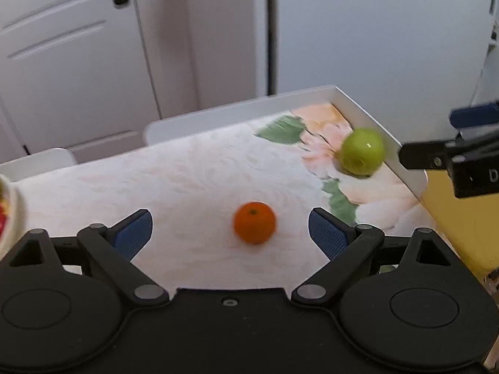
How broad is the loose orange near 255,222? [cm] Number only. -> 3.8
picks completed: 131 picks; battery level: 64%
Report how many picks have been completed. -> 131 picks have been completed.
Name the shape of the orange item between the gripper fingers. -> Round, like a ball
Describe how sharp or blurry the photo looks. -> The photo looks soft and somewhat blurry, especially around the door and the left edge.
Estimate depth: the table near 179,174. [cm] Number only. -> 31.2
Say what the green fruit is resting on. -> The green fruit is resting on a white surface with a floral print.
